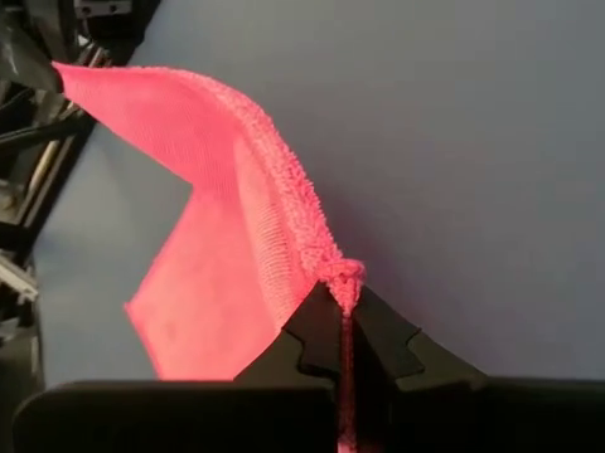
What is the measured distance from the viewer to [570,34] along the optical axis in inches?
7.09

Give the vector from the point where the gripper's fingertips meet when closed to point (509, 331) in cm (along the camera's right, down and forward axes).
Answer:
(7.6, 2.4, 5.8)

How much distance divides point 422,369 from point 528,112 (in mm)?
163

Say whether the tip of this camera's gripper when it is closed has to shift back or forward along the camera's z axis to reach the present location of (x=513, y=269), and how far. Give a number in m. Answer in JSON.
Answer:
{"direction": "forward", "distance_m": 0.062}

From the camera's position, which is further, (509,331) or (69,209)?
(69,209)

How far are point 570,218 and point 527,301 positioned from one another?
0.04 metres

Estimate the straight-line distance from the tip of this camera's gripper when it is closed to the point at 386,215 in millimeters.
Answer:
117

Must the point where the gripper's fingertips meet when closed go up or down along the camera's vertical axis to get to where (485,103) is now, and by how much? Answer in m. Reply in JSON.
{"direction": "up", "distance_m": 0.078}

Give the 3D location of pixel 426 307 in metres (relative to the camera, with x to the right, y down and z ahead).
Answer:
(0.058, 0.038, 0.192)

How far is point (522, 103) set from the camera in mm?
186

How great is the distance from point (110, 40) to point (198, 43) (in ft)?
0.31

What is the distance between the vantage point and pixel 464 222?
7.47 inches

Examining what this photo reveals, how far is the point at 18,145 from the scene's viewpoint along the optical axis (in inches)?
21.39

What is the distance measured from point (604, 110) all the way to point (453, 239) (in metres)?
0.08

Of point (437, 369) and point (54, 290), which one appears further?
point (54, 290)

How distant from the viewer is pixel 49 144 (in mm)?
591

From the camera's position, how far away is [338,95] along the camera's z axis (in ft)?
0.86

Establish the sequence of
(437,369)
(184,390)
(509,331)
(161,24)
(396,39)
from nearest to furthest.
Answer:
(184,390), (437,369), (509,331), (396,39), (161,24)

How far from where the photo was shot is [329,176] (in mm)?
249

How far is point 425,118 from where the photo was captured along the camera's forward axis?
0.22 metres

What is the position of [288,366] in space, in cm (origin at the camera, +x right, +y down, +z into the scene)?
(-0.2, 2.1, 6.2)

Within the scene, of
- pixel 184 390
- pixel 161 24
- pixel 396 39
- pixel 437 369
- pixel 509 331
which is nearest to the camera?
pixel 184 390

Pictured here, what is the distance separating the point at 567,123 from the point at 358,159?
103mm

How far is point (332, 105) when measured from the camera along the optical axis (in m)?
0.26

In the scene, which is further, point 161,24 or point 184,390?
point 161,24

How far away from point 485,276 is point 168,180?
0.29 m

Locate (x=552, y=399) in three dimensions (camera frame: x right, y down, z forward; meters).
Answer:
(0.021, 0.015, 0.035)
